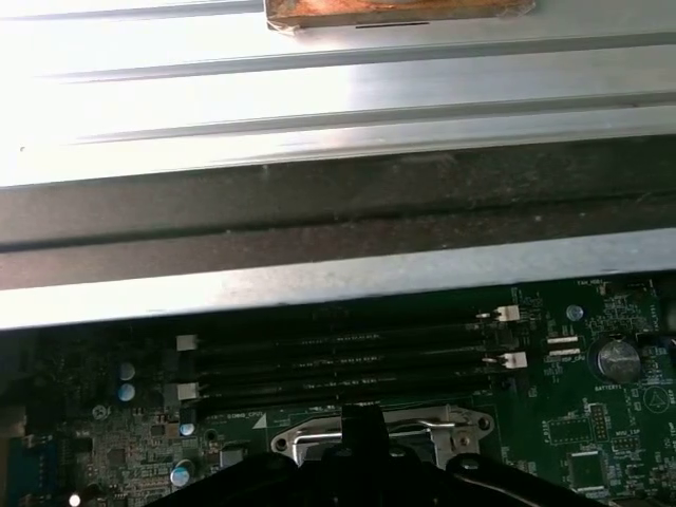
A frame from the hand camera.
Relative to the camera, the spot at (406, 310) sits at a depth of 20.1 cm.
The spot at (273, 458) sits 10.2 cm from the camera.
In this image, the depth of the spot at (200, 433) is roughly 19.0 cm.
distance from the spot at (615, 453) to the spot at (273, 458) is roughly 17.6 cm
